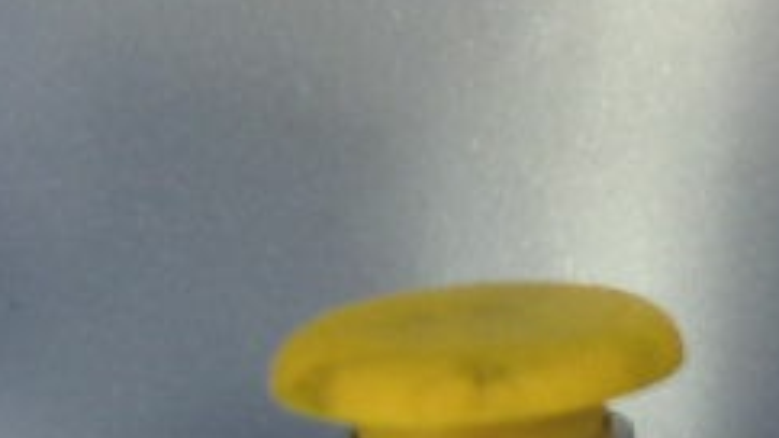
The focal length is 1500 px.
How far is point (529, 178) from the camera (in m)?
0.19
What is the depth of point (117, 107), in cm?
18.9
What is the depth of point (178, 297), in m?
0.20
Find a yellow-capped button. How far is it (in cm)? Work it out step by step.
Pixel: (484, 381)
Edges: (272, 383), (648, 383)
Span in the image = 648 - 272 = 376 px
Actual span ≈ 3.8 cm
Distance from the camera = focal length * actual span / span in the image = 1500 * 3.8 / 376 = 15.2 cm
